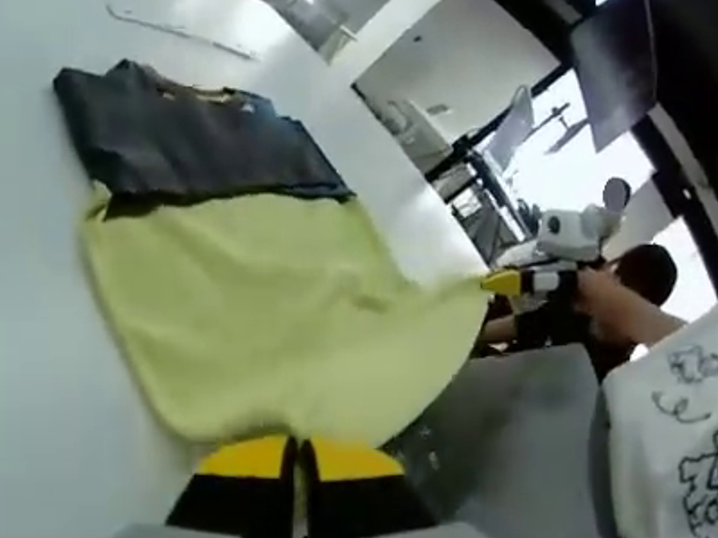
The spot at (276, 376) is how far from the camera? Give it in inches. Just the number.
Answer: 8.7
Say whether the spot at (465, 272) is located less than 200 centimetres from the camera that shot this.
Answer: Yes.
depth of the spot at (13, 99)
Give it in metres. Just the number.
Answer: 0.170
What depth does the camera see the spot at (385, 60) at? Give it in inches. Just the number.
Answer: 192.4
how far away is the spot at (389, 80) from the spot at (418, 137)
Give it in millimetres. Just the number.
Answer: 2826
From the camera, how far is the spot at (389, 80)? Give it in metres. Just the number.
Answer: 4.940
